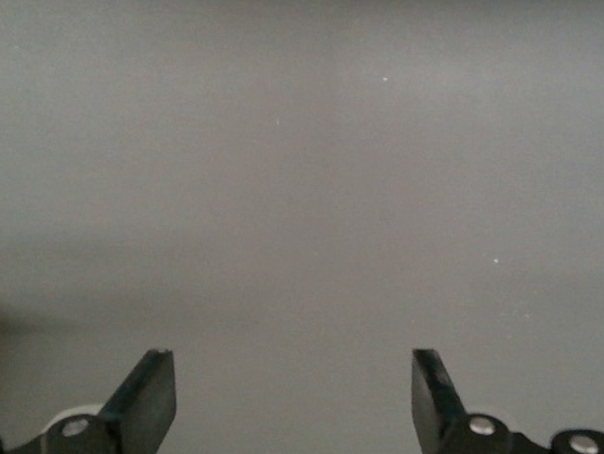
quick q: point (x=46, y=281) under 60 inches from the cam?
yep
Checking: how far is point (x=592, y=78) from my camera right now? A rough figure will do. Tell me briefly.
22 inches or so.
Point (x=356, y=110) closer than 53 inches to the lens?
yep
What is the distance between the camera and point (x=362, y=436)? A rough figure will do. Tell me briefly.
Roughly 26 inches.
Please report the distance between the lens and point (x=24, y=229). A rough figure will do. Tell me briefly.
Maybe 23 inches.
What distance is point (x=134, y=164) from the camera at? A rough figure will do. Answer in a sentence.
The depth is 23 inches.
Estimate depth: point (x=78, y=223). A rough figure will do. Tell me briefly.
Looks like 23 inches.
